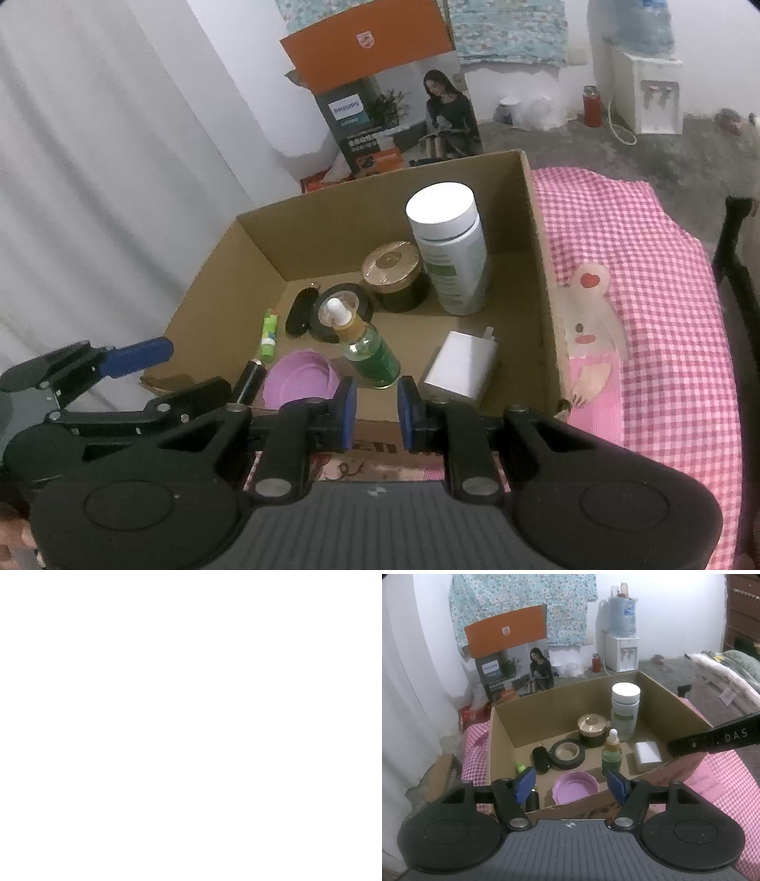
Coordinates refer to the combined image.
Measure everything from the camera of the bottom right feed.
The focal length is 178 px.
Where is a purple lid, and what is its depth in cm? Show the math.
Location: (576, 787)
Opposite edges: (552, 793), (595, 778)
Size in the image = sqrt((595 - 552)**2 + (793 - 778)**2) = 46 px
Actual size ~ 6.6 cm
Depth = focal length * actual size / size in the image = 178 * 6.6 / 46 = 25.5 cm
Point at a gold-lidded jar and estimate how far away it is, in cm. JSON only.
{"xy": [591, 729], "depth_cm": 31.0}
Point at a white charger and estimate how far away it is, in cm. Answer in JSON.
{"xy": [647, 755], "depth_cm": 26.8}
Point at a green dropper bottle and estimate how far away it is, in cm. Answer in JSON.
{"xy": [611, 753], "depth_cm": 23.7}
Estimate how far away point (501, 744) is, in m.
0.26
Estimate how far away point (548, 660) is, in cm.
96.9
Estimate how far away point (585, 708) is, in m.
0.35
